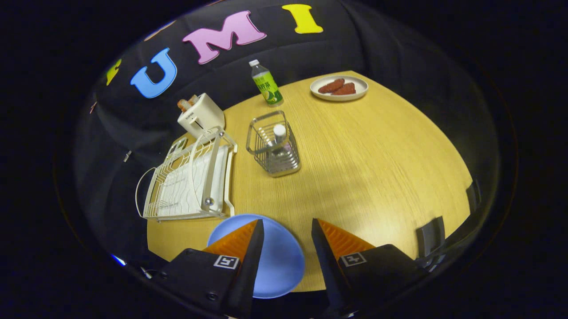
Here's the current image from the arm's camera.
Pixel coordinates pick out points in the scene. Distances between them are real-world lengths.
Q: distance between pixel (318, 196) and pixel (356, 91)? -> It comes to 38.5 centimeters.
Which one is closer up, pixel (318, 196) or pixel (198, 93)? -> Pixel (318, 196) is closest.
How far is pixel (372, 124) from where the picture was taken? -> Somewhere near 27.6 centimeters.
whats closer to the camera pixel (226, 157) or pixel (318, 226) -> I'd say pixel (318, 226).
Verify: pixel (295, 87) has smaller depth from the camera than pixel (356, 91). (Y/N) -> N
